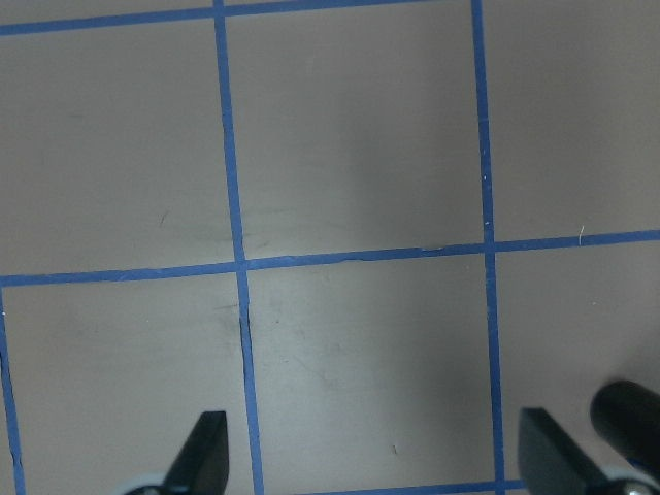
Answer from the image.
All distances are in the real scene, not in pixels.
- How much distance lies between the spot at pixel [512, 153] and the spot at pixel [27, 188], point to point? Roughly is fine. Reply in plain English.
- The distance is about 465 millimetres.
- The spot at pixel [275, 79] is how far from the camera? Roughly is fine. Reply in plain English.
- Somewhere near 450 millimetres.
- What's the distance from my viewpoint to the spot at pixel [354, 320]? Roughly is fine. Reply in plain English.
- It's about 465 millimetres away.
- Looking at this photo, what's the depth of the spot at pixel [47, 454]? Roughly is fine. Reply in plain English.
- I'd say 476 millimetres.
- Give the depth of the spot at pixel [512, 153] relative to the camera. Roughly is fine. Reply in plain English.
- Depth: 453 millimetres.
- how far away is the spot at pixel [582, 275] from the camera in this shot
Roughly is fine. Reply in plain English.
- Close to 461 millimetres.
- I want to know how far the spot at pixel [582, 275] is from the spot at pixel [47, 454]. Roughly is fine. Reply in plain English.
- Somewhere around 557 millimetres.
